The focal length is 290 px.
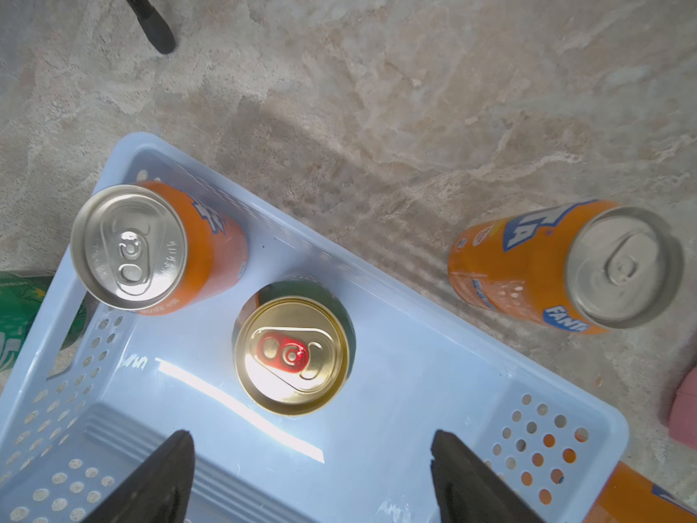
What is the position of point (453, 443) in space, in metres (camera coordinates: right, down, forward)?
(0.029, 0.049, 0.087)

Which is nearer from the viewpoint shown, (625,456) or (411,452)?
(411,452)

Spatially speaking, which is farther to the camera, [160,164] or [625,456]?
[625,456]

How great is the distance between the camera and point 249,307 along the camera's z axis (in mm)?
143

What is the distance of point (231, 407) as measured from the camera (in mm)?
245

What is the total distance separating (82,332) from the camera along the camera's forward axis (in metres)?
0.21

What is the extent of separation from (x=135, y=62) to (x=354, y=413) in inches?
13.41

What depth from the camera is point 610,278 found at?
15.6cm

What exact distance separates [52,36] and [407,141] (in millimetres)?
314

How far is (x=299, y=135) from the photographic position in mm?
253

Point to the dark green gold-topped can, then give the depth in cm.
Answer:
[290,356], 13.7 cm

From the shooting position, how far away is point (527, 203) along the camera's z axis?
277mm

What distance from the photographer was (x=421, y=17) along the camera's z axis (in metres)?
0.26

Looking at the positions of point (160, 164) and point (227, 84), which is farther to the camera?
point (227, 84)

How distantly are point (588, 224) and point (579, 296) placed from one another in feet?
0.10

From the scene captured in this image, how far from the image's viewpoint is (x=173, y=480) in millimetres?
67

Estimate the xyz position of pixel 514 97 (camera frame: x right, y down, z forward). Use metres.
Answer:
(0.137, -0.128, 0.274)

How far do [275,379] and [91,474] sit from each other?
21.8 cm

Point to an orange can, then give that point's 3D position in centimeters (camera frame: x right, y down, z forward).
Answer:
(142, 247), at (-9.9, -0.6, 12.9)
